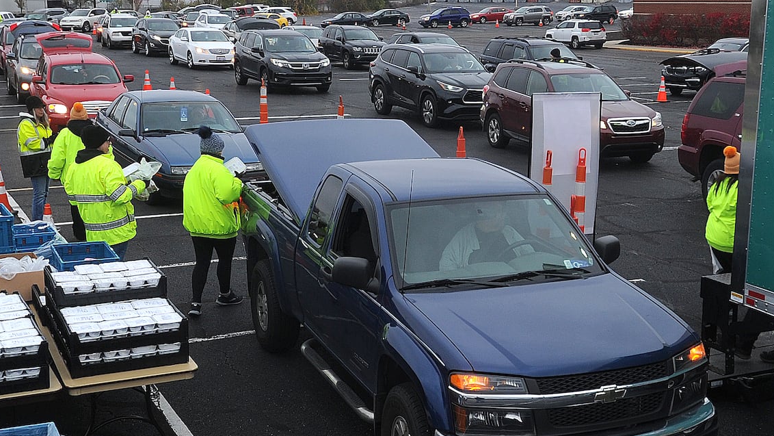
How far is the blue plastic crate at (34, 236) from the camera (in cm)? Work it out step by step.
Endpoints: (13, 239), (57, 233)
Real size ≈ 42.1 cm
Size in the image = √((57 - 13)² + (239 - 233)²) = 44 px
Focal length ≈ 930 px
Depth = focal length · real size / size in the image = 930 · 42.1 / 44 = 889.8 cm
